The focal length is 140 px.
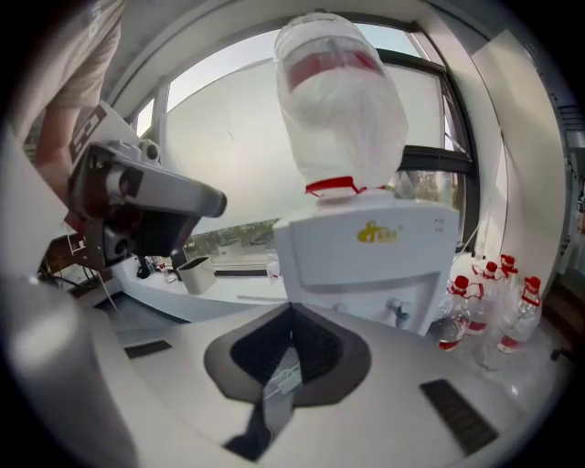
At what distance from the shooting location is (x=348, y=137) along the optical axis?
17.5cm

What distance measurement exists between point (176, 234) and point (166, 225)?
14mm

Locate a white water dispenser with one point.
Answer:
(366,246)

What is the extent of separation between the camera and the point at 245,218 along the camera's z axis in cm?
96.6

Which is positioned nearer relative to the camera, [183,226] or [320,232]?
[183,226]

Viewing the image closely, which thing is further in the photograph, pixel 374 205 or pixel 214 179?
pixel 214 179

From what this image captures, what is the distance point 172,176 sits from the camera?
0.08 meters

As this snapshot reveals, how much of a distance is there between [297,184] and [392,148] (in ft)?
2.27

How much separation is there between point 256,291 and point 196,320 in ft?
2.06

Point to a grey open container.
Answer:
(192, 271)

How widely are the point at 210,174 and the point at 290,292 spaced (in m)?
1.08

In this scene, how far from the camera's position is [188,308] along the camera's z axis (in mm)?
822

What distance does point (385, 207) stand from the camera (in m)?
0.16

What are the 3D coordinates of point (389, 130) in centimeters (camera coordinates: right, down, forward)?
(15.2, -16.7, 16.1)

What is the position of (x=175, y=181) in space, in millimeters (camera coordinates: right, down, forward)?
(-86, -39, 79)

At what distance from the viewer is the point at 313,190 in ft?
0.84

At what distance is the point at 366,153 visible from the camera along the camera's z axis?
0.18 m

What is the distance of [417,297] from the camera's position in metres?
0.18

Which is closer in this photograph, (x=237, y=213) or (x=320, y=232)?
(x=320, y=232)
